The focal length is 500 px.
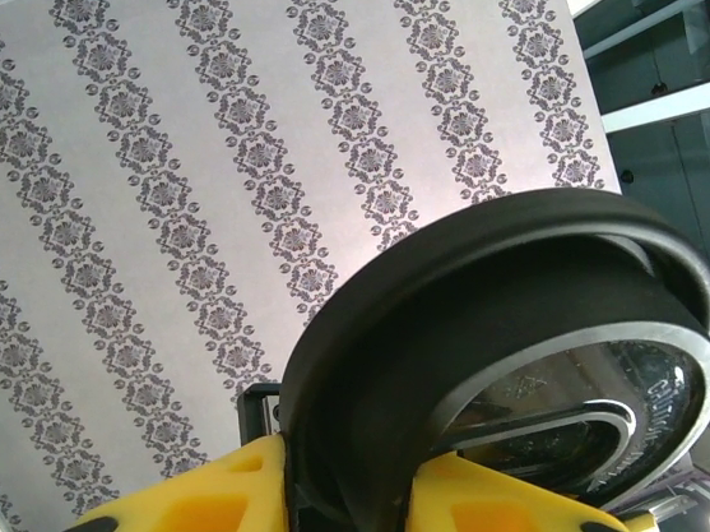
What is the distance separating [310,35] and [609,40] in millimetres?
3022

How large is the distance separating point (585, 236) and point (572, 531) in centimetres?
4.6

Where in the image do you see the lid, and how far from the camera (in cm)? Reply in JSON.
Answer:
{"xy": [481, 343], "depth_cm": 7.3}

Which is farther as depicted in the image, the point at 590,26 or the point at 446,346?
the point at 590,26

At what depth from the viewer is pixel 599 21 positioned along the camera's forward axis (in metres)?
3.070

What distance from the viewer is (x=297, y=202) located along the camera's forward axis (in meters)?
0.673

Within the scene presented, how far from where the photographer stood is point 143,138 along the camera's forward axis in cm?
63.6

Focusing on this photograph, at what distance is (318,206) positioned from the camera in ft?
2.223

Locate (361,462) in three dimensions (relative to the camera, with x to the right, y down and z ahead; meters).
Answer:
(0.001, 0.032, 0.082)

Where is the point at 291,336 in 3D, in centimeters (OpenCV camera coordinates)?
(-8.9, 9.8, 69.3)

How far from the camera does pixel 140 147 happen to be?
63.7cm

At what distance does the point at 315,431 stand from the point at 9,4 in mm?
736

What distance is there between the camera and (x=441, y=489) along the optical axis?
7.2 cm

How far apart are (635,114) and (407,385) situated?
2760 mm

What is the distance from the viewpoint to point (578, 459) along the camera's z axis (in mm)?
108

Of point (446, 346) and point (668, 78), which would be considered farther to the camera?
point (668, 78)

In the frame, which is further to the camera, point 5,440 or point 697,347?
point 5,440

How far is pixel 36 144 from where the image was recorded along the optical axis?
2.032ft
